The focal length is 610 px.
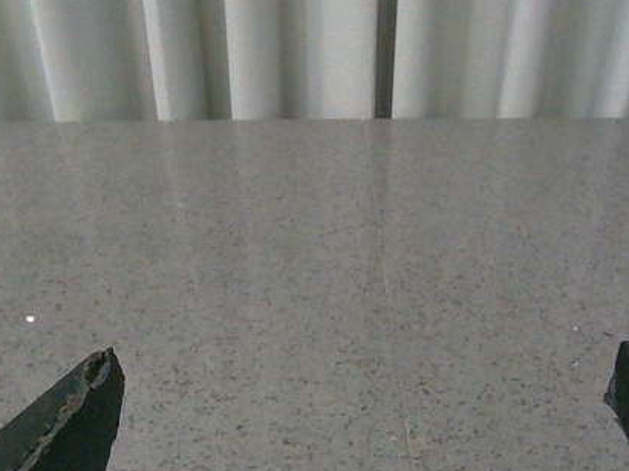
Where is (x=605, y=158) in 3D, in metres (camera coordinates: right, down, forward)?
(0.278, -0.074, 0.586)

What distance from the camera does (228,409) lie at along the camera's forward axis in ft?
1.014

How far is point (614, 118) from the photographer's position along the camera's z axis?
2.245 feet

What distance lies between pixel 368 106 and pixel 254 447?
1.577 feet

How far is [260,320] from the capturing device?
372 mm

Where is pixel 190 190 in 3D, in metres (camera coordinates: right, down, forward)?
(-0.107, -0.039, 0.524)

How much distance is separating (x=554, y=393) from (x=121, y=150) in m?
0.456

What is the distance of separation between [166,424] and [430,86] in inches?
19.77

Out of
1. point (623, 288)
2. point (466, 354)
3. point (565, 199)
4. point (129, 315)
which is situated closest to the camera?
point (466, 354)

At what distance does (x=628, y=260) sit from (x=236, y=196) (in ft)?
0.993

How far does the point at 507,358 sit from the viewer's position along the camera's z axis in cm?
34.3

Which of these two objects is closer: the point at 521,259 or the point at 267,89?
the point at 521,259

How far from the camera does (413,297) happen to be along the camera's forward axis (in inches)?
15.46

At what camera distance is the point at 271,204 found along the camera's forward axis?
50.4cm

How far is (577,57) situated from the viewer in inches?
26.64

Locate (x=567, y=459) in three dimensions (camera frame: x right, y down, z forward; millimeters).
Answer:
(117, 104, 284)

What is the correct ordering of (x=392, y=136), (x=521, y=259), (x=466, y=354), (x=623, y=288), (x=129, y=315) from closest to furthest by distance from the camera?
1. (x=466, y=354)
2. (x=129, y=315)
3. (x=623, y=288)
4. (x=521, y=259)
5. (x=392, y=136)

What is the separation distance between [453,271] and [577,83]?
1.290 feet

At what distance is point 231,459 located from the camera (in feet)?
0.926

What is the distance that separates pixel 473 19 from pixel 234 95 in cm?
27.3

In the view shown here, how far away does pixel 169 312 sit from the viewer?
37.7cm

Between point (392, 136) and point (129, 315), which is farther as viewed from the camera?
point (392, 136)

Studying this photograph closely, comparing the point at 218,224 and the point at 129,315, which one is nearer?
the point at 129,315
